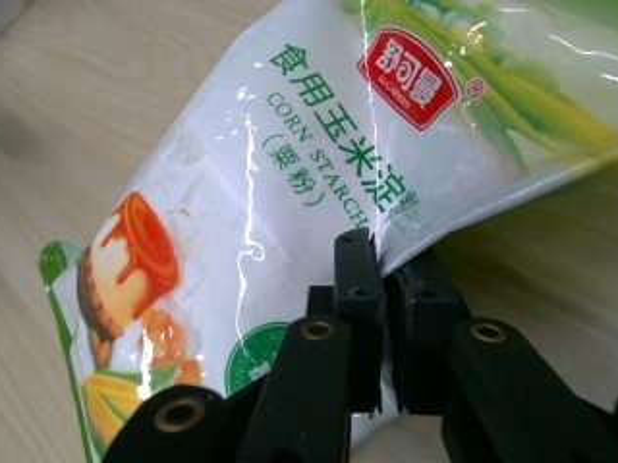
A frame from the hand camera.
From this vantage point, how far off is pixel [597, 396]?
105 mm, roughly.
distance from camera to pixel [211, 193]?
About 124 mm.
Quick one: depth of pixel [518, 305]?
122 mm or so.
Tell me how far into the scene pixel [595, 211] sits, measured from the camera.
About 123 mm from the camera.
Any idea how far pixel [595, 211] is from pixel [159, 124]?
About 194 mm.
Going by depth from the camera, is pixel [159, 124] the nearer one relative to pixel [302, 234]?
no
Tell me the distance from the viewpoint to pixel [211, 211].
122 mm.
